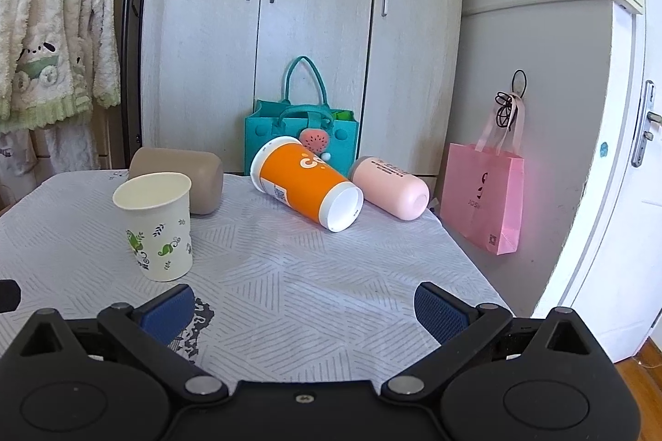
If the brown cup seen at (202, 178) slid into the pink cup seen at (391, 188), which way would the pink cup seen at (391, 188) get knocked from the camera's view, left or right?
(A) left
(B) right
=> B
On the horizontal interval spanning the centers of the orange cup seen at (306, 183) and the brown cup seen at (202, 178), which end, right or left, is the brown cup seen at (202, 178) at?
(A) left
(B) right
=> A
